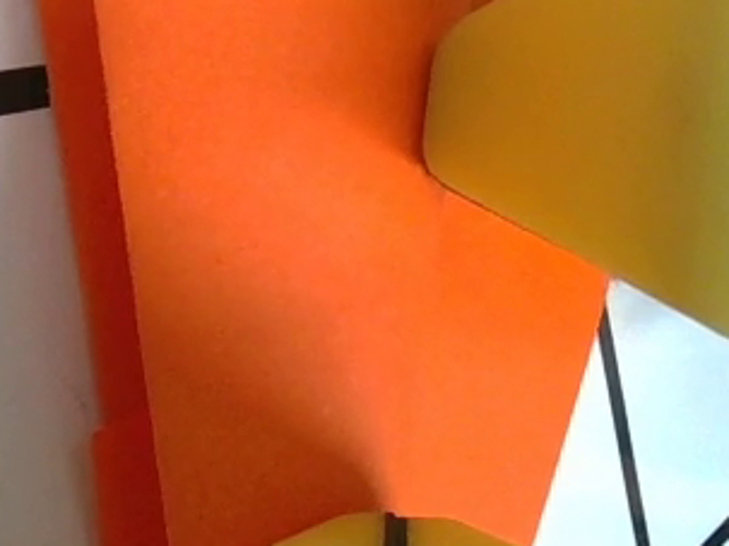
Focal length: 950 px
Please compare the surface at 193,496 and the surface at 489,316 and say which is nearer to the camera.
The surface at 193,496
Is the paper at 316,164 less than 5 centimeters away from where the picture was taken? Yes or no?
No
Depth to the surface at 467,39, please.
8.8 centimeters
